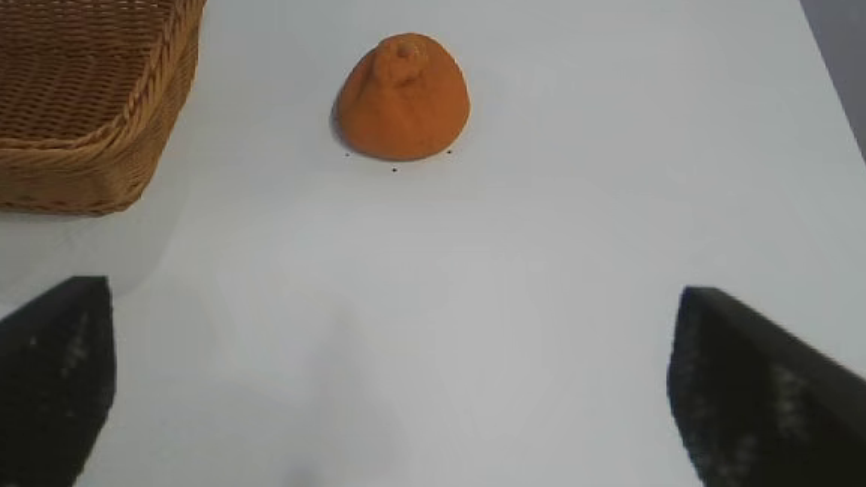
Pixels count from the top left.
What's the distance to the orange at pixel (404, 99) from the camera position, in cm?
43.9 centimeters

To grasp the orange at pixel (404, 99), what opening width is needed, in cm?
8.4 centimeters

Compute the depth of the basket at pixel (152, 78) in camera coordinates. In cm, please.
41.8 centimeters

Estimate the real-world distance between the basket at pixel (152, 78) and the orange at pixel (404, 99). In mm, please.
139 millimeters

